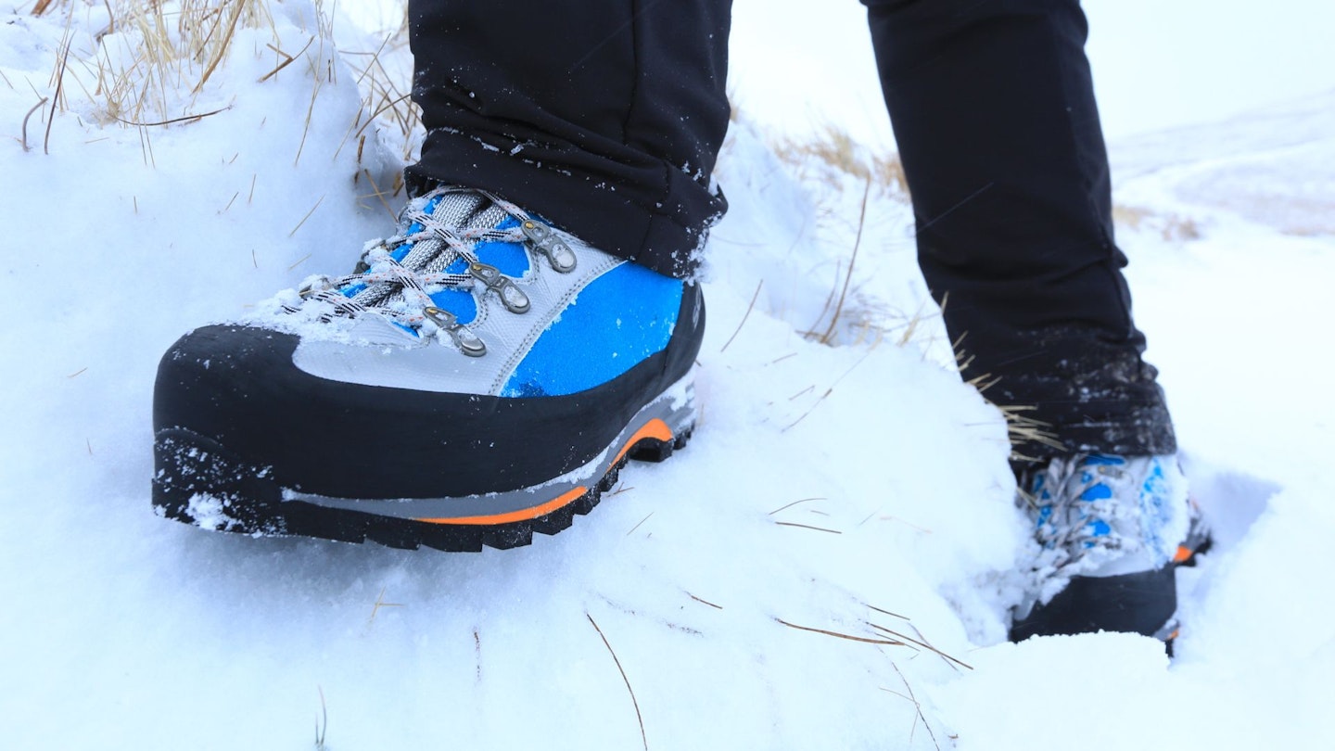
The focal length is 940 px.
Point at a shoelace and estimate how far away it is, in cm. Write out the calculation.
Location: (430, 273)
Edge pixels: (288, 308), (564, 241)
Size in the image = √((564 − 288)² + (308 − 241)²) = 284 px
True size ≈ 13.3 cm
Depth = focal length × true size ÷ size in the image = 940 × 13.3 ÷ 284 = 44.0 cm
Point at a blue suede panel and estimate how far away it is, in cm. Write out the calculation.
Location: (601, 333)
Edge pixels: (505, 396), (679, 279)
Size in the image = √((679 − 505)² + (396 − 279)²) = 210 px
True size ≈ 10.4 cm
Depth = focal length × true size ÷ size in the image = 940 × 10.4 ÷ 210 = 46.6 cm
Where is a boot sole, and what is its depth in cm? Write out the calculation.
Location: (400, 520)
Edge pixels: (157, 508), (685, 444)
Size in the image = √((685 − 157)² + (508 − 444)²) = 532 px
True size ≈ 22.0 cm
Depth = focal length × true size ÷ size in the image = 940 × 22.0 ÷ 532 = 38.9 cm
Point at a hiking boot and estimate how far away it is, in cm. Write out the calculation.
Location: (433, 388)
Edge pixels: (157, 451), (701, 327)
Size in the image = √((701 − 157)² + (451 − 327)²) = 558 px
True size ≈ 24.5 cm
Depth = focal length × true size ÷ size in the image = 940 × 24.5 ÷ 558 = 41.3 cm
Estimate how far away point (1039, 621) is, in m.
0.629
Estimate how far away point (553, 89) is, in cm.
44.1
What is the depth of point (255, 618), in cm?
38.0
